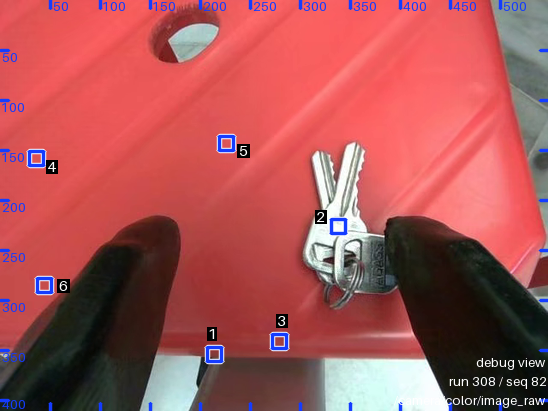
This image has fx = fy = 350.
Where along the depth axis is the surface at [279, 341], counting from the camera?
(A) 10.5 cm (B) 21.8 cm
A
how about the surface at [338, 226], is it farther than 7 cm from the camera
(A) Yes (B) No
A
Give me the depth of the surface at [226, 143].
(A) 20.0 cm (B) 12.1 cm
B
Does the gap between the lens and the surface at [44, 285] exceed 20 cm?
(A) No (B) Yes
A
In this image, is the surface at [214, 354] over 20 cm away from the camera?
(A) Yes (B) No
B
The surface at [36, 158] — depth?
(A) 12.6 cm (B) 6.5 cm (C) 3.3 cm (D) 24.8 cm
A
